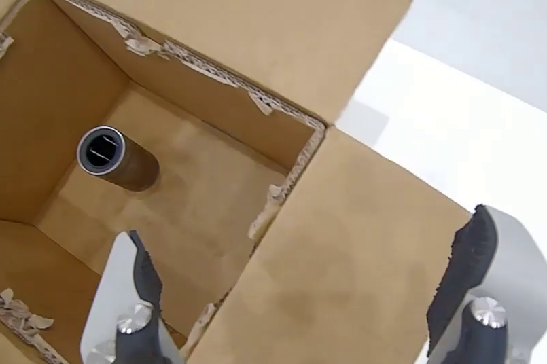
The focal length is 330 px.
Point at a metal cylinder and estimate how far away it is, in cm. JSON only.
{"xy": [108, 155], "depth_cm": 34.7}
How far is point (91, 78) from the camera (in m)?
0.360
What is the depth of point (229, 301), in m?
0.203
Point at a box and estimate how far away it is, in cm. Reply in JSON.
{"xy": [187, 26], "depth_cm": 23.6}
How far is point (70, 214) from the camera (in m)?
0.382
